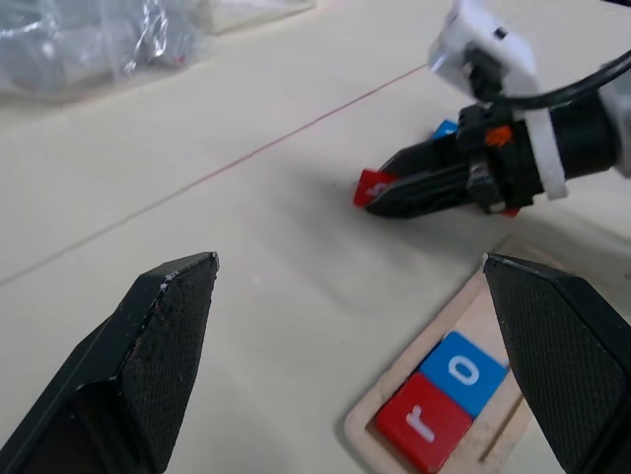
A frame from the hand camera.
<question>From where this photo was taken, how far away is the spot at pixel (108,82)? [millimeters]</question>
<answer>320 millimeters</answer>
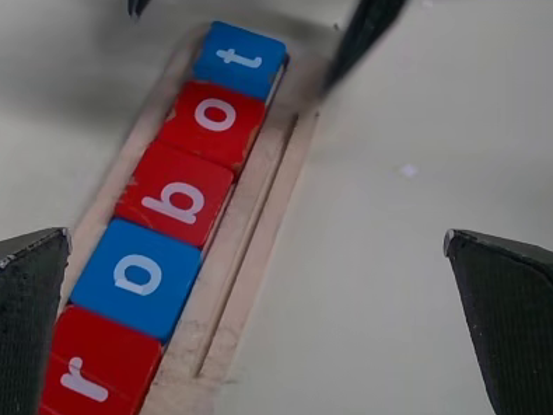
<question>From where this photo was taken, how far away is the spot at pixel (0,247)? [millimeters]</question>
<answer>81 millimeters</answer>
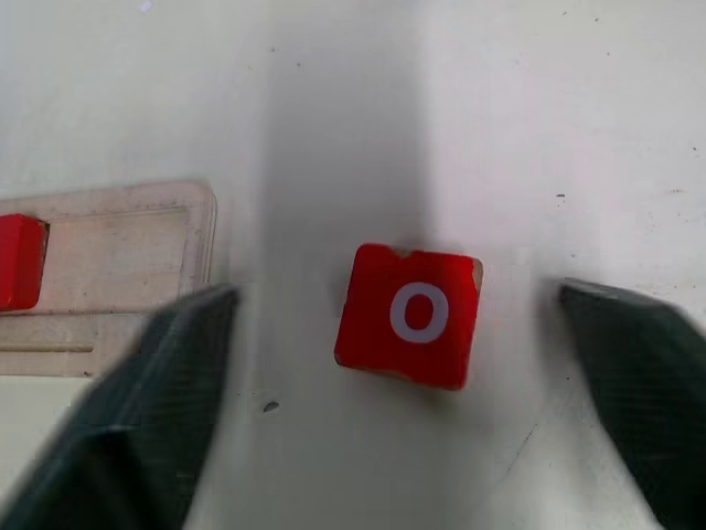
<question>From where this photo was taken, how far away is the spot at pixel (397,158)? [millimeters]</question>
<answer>122 millimeters</answer>
